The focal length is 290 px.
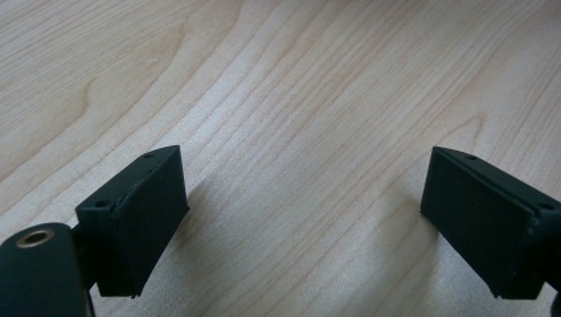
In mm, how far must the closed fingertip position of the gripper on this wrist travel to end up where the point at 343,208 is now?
21

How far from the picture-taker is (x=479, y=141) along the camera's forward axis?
110 millimetres

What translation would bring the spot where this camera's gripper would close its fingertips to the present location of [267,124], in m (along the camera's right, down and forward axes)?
(-0.015, -0.020, 0.001)

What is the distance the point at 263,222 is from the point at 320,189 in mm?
23

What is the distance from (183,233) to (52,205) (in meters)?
0.049

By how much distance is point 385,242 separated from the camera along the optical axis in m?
0.094

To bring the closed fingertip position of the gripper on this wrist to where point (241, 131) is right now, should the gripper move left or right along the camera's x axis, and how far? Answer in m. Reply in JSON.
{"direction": "left", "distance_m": 0.025}

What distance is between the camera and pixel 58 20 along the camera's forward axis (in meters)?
0.141

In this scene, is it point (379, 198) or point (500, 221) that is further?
point (379, 198)

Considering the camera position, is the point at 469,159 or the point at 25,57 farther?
the point at 25,57

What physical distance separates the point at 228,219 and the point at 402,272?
5.9cm

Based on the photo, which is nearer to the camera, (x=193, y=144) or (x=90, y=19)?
(x=193, y=144)

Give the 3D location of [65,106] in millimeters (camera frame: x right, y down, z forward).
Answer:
(-89, -22, 118)

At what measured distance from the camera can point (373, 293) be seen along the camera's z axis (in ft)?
0.286

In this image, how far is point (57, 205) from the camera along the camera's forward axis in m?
0.100

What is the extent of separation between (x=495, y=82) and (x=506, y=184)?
7.9cm

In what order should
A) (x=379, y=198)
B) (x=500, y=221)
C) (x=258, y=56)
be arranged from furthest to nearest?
(x=258, y=56) → (x=379, y=198) → (x=500, y=221)

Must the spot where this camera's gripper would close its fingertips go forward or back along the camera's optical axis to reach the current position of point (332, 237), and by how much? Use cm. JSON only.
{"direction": "back", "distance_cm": 1.8}

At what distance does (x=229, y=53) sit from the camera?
13.0 cm

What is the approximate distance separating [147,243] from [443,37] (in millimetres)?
150

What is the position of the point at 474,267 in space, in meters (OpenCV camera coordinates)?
(0.050, 0.028, 0.073)

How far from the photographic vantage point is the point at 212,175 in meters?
0.105

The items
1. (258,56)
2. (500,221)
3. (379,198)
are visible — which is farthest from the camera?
(258,56)

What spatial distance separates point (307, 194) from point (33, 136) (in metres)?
0.110

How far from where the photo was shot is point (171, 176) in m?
0.083

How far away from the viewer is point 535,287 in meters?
0.064

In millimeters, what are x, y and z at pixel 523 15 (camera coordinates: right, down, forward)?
(121, -71, 141)
